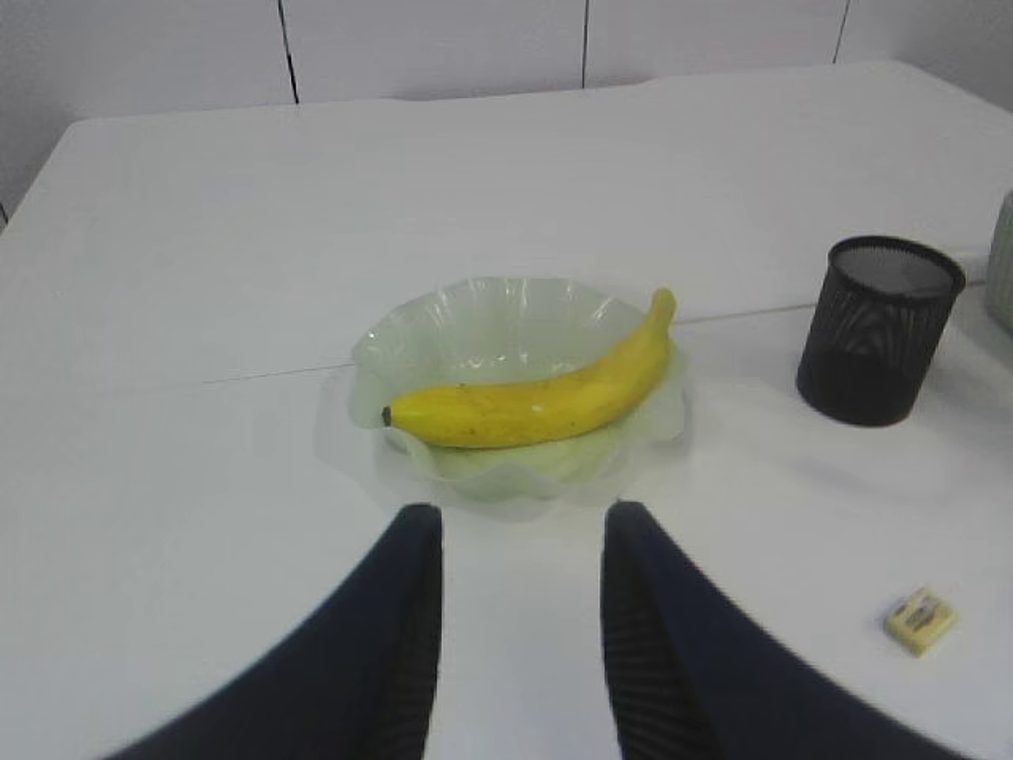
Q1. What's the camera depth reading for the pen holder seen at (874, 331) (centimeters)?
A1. About 49.6 centimeters from the camera.

